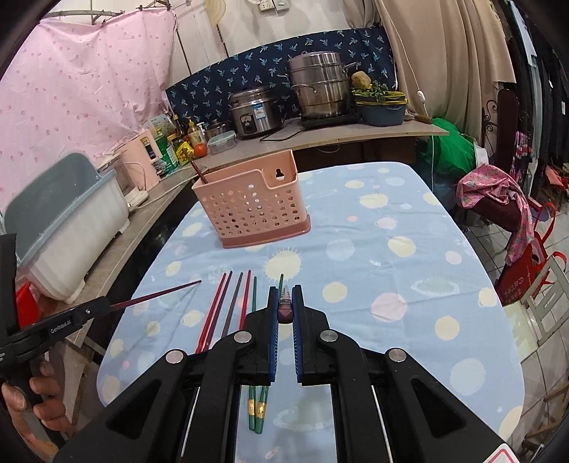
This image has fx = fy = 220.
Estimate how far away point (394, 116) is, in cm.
73.2
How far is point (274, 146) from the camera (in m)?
0.83
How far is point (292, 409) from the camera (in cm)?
18.9
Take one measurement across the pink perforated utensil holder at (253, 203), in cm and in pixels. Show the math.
Physical span ≈ 15.9 cm
Edges: (240, 163), (261, 243)
Apparent span = √((261 − 240)² + (243 − 163)²) = 83 px
